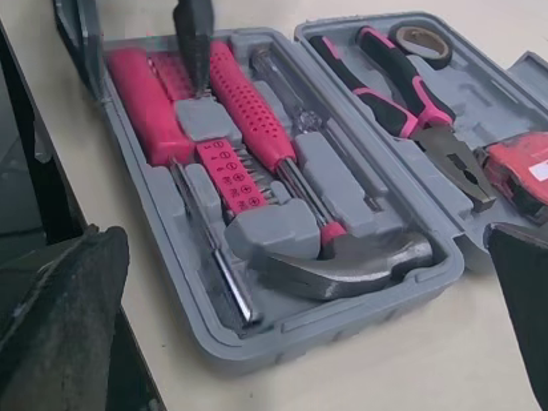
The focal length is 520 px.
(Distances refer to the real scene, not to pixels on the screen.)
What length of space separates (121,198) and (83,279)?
16.3 centimetres

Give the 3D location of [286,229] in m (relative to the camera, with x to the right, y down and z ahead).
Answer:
(0.006, 0.010, 0.225)

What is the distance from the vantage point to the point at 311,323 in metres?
0.19

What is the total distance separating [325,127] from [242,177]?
6.5cm

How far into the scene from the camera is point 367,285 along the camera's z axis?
0.21m

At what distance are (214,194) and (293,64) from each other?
11.4 centimetres

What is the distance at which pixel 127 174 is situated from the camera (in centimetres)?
24.5

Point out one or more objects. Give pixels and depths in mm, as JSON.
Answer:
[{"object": "hammer", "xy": [341, 258], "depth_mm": 218}, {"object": "pliers", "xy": [436, 138], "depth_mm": 283}]

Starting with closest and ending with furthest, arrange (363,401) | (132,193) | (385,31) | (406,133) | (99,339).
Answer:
(99,339) < (363,401) < (132,193) < (406,133) < (385,31)

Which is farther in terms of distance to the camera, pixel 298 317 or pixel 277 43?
pixel 277 43

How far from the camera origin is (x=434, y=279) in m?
0.21

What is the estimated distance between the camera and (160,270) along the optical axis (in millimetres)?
213

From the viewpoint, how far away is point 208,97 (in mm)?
270

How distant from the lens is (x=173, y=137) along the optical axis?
9.53 inches

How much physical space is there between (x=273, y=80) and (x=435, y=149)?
0.10 meters

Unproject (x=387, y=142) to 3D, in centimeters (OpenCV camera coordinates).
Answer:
(6.0, -3.3, 27.3)

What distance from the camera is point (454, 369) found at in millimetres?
211

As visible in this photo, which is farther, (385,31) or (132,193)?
(385,31)
